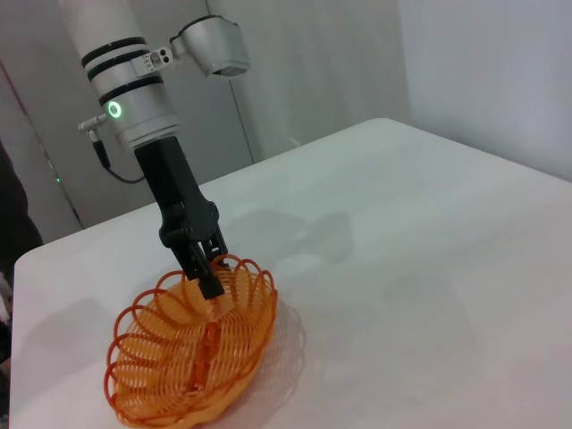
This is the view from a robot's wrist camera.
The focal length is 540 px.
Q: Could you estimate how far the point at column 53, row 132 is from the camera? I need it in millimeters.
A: 1932
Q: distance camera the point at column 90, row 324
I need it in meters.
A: 0.568
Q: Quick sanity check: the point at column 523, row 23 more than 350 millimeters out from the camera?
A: Yep.
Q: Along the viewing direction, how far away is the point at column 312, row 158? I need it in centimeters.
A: 83.4
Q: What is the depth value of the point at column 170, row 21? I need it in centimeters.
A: 189.5
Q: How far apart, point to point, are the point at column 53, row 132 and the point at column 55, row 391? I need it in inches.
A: 64.6
